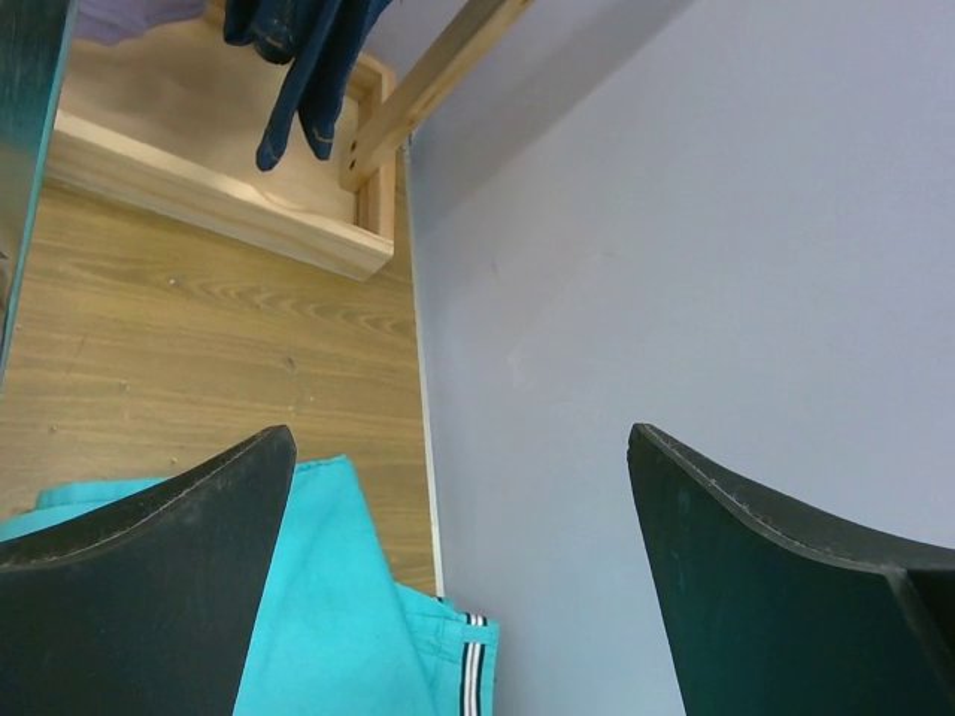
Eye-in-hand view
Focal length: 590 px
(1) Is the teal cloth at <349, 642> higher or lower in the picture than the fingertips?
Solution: lower
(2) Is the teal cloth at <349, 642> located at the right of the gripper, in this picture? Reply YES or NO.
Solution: NO
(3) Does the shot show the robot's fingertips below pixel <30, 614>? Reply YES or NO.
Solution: NO
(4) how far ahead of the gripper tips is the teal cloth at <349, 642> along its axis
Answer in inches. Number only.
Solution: 1.1
